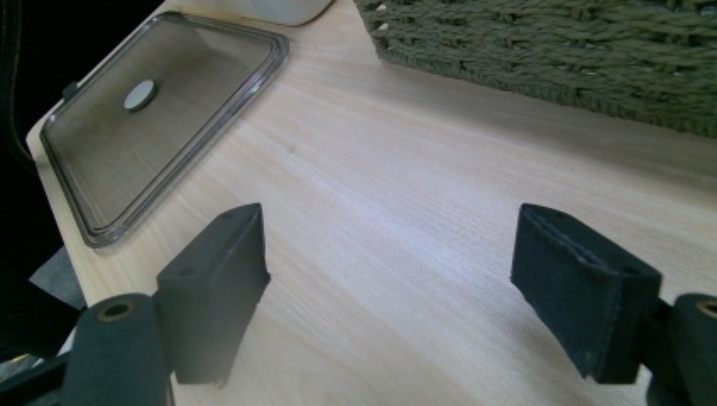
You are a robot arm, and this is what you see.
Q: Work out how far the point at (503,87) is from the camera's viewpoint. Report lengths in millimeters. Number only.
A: 173
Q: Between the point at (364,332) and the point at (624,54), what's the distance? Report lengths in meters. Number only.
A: 0.14
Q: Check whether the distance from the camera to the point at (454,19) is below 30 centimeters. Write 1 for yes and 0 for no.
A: 1
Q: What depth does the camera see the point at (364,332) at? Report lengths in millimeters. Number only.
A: 144
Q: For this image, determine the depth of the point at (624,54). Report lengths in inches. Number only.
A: 5
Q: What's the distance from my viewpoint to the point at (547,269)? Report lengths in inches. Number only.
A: 3
